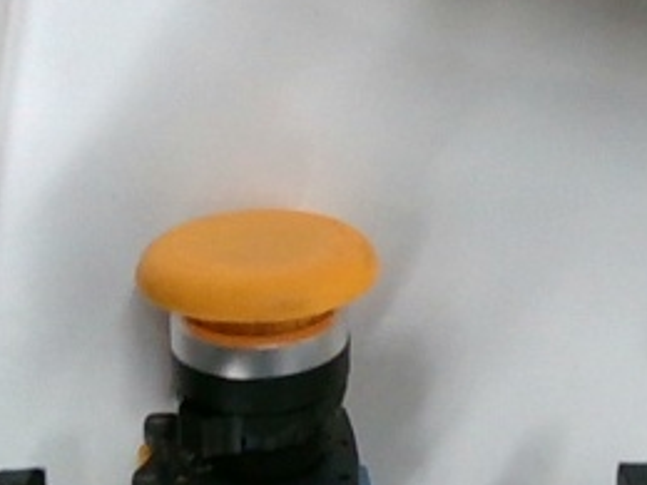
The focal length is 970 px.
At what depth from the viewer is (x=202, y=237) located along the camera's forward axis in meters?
0.160

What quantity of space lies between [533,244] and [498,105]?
28mm

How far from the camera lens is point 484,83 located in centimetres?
16.9

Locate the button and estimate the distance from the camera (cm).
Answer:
[255,376], 15.1 cm

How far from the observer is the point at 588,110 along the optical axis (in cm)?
17.3

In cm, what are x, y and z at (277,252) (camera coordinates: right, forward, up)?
(-0.7, 15.2, -0.1)

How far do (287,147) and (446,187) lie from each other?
30mm

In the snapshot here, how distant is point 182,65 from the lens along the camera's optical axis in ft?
0.524

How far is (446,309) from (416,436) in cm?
2.6

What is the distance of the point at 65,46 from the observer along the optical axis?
0.156 metres

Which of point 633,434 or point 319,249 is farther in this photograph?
point 633,434

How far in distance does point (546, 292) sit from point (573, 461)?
0.038m

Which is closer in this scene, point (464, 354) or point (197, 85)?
point (197, 85)

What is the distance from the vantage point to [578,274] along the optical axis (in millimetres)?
184

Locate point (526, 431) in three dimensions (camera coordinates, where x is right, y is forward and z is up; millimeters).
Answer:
(40, 194, -37)

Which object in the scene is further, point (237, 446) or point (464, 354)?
point (464, 354)

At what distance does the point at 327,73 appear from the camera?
16.4cm

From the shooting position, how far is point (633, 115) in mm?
174

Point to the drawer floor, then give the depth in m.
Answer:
(640, 177), 0.178 m
